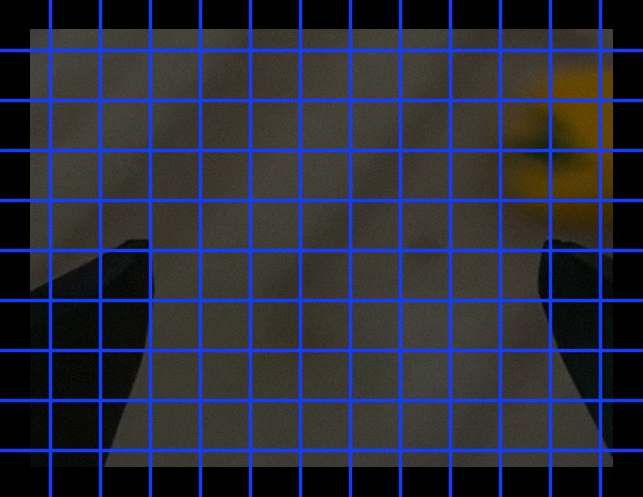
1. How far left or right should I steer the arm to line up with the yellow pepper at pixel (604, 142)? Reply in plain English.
Maybe 11.9 centimetres to the right.
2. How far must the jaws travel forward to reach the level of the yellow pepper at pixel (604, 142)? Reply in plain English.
Around 13.8 centimetres to go.
